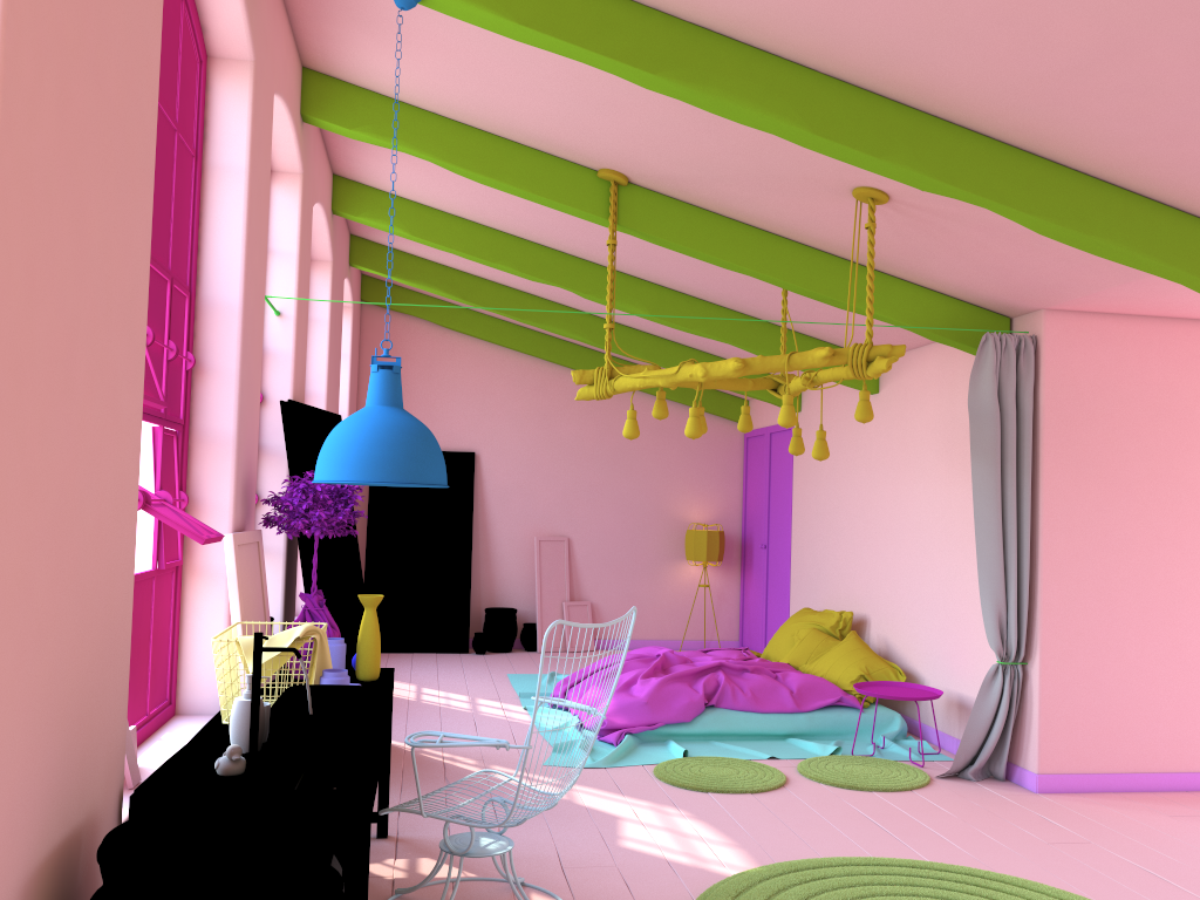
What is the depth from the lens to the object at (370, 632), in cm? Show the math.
Opposite edges: (369, 594), (366, 681)
Real size parallel to the image plane: about 40.1 cm
Size in pixels = sqrt((369 - 366)^2 + (681 - 594)^2) = 87 px
Focal length: about 1040 px
Depth = focal length * real size / size in pixels = 1040 * 40.1 / 87 = 479.4 cm
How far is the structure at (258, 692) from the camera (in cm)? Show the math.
Opposite edges: (261, 633), (255, 754)
Real size parallel to the image plane: about 38.7 cm
Size in pixels = sqrt((261 - 255)^2 + (754 - 633)^2) = 121 px
Depth = focal length * real size / size in pixels = 1040 * 38.7 / 121 = 332.6 cm
